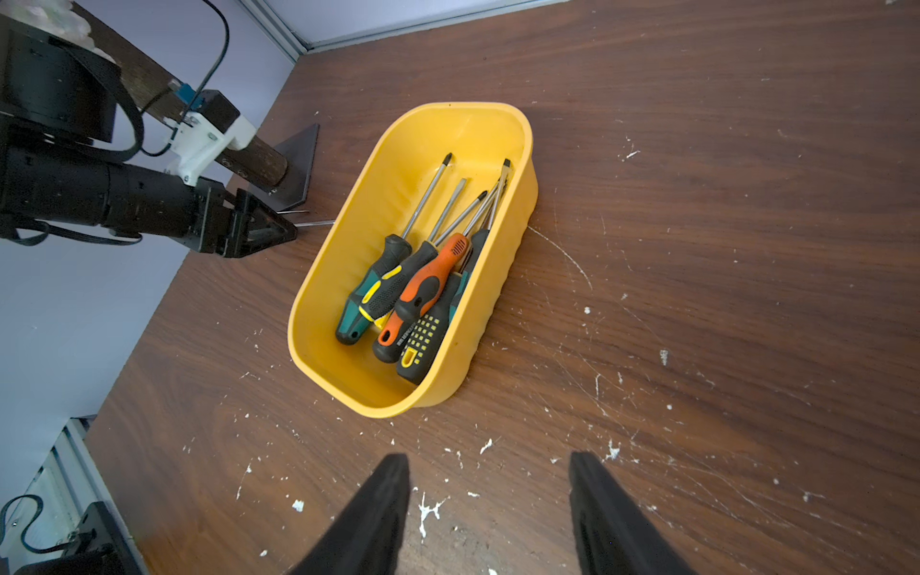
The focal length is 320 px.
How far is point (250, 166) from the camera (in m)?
0.47
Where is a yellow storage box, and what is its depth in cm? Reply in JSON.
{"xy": [480, 130], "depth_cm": 29.6}
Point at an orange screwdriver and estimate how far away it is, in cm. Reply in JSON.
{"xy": [423, 290], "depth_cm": 26.6}
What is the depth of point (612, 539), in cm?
6.6
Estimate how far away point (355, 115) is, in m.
0.50
